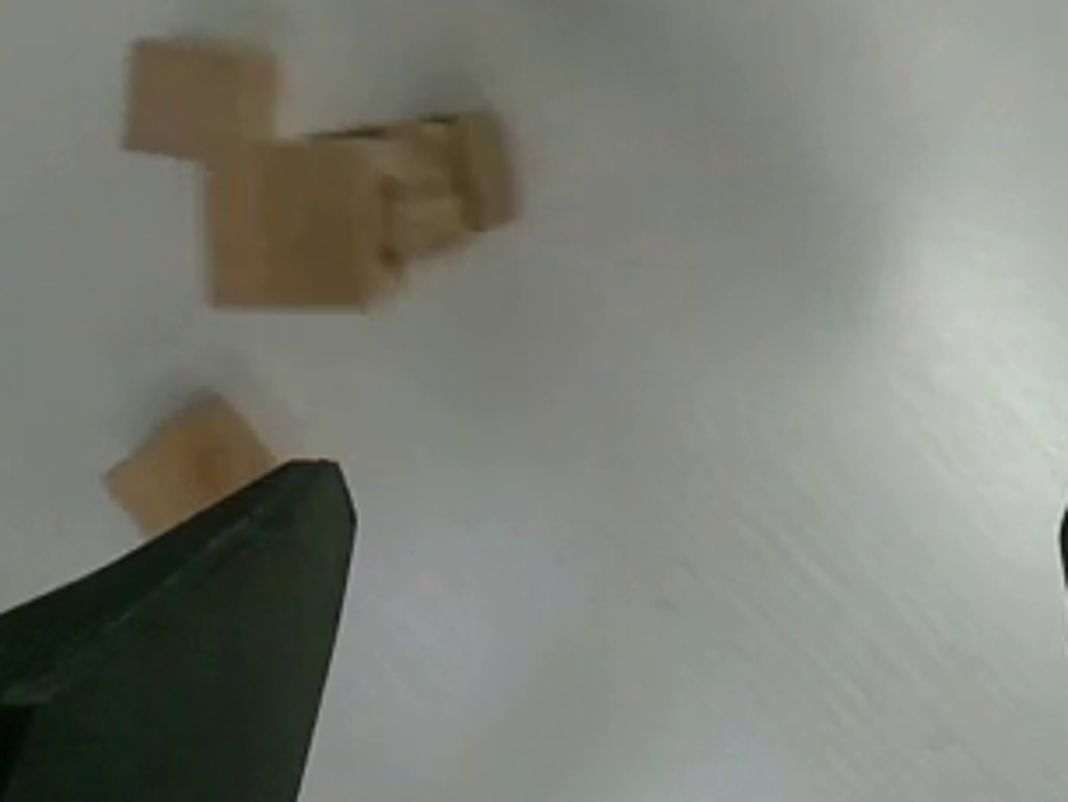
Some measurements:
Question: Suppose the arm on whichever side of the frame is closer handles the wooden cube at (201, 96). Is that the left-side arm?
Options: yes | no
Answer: yes

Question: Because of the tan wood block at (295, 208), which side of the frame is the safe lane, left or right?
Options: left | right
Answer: right

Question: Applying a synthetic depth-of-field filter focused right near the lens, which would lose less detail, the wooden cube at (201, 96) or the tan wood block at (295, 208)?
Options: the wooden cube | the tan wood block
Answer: the tan wood block

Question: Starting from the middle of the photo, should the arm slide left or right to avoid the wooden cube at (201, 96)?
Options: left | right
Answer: right

